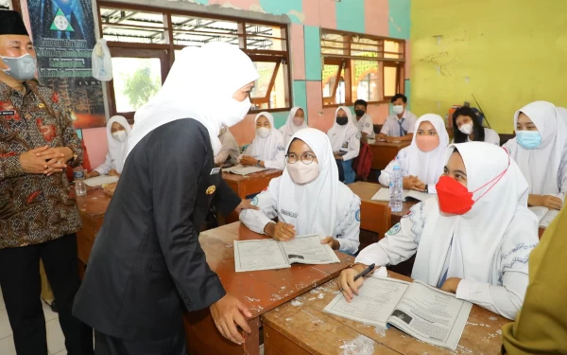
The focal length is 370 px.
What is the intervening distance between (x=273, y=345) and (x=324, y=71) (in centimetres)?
565

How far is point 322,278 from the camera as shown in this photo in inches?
48.0

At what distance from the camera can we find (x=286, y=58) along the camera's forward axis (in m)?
5.58

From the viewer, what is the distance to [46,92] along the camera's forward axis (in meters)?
1.59

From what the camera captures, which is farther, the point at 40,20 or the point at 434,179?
the point at 40,20

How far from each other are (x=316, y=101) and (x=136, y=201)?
5329 millimetres

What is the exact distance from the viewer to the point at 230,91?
105cm

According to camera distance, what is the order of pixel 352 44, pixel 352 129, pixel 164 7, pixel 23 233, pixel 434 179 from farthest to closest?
pixel 352 44, pixel 352 129, pixel 164 7, pixel 434 179, pixel 23 233

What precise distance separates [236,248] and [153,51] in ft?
11.8

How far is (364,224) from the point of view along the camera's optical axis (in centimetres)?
230

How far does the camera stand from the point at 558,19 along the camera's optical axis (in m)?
5.73

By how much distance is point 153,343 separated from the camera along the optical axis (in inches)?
41.6

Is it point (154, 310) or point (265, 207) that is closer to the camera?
point (154, 310)

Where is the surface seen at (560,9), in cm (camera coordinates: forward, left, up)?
(568, -429, 259)

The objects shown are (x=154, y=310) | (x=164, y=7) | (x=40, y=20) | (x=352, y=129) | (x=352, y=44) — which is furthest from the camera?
(x=352, y=44)

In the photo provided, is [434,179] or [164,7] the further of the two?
[164,7]

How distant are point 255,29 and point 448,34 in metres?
3.89

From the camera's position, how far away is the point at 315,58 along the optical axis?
5.88 metres

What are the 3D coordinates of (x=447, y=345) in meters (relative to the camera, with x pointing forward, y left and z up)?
(0.87, -0.39, -0.40)

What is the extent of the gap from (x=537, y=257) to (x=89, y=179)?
335cm

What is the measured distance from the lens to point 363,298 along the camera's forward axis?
110 cm

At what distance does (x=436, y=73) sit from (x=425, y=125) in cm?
499

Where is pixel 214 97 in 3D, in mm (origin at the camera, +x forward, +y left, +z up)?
(1028, 192, 225)
